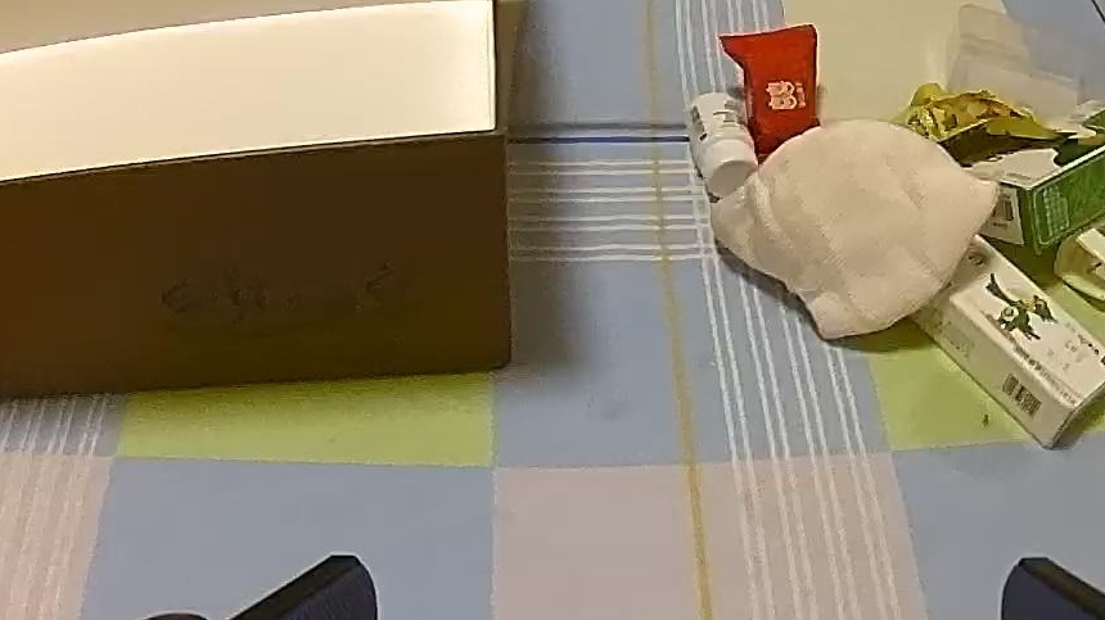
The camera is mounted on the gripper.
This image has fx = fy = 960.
[request] Is the brown box at (167, 112) found to the left or right of the white cloth at (858, 216) in this wrist-cam image?
[reply] Left
[request] Is the width of the white cloth at (858, 216) under 20 cm? True or false?
[reply] True
[request] The green box at (1059, 188) stays where it is. Does the brown box at (167, 112) need to be moved left or right to reach it?
[reply] Right
[request] is the white cloth at (858, 216) down or up from the brown box at (167, 112) in the photo? one word answer
[reply] Down
